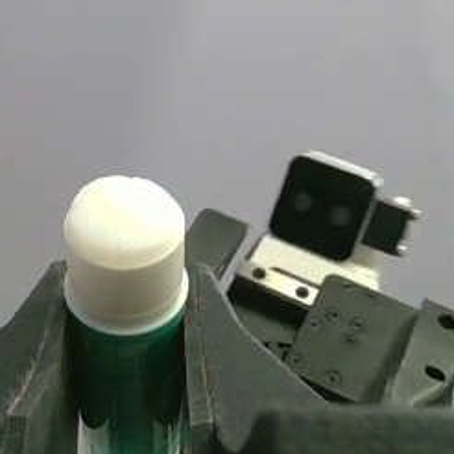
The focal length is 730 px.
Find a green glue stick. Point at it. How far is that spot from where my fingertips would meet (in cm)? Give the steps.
Where the fingertips would meet: at (135, 279), depth ≈ 14.9 cm
Green glue stick: at (122, 224), depth ≈ 10.5 cm
Ahead = object depth - fingertip depth = 10.5 - 14.9 = -4.4 cm
Right of the fingertips ≈ 0.0 cm
Down from the fingertips ≈ -1.4 cm
Distance = sqrt(ahead^2 + right^2 + down^2) = sqrt((-4.4)^2 + 0.0^2 + (-1.4)^2) = 4.6 cm
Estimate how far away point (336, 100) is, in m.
0.803
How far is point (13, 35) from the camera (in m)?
0.830
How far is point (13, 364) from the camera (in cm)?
9.1
